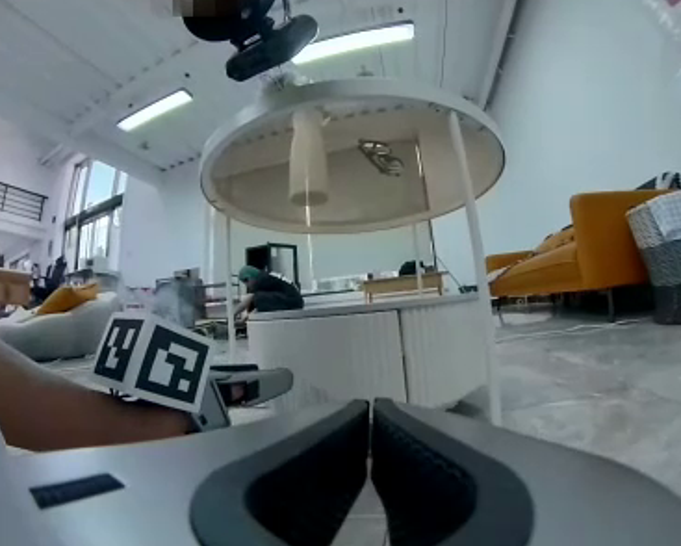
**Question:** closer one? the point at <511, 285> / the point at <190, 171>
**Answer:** point at <511, 285>

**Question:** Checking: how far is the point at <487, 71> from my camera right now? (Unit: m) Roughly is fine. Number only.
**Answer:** 2.5

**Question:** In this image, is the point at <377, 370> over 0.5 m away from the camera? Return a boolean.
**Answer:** False

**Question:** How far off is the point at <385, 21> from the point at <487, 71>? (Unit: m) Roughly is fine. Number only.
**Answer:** 1.3

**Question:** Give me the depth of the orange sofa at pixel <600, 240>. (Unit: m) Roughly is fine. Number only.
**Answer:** 0.8

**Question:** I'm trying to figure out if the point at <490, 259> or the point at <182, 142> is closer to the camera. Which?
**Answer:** point at <490, 259>

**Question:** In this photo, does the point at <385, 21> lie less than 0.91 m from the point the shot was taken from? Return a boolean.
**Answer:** False

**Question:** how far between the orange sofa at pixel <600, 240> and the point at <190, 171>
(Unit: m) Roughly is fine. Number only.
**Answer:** 5.2

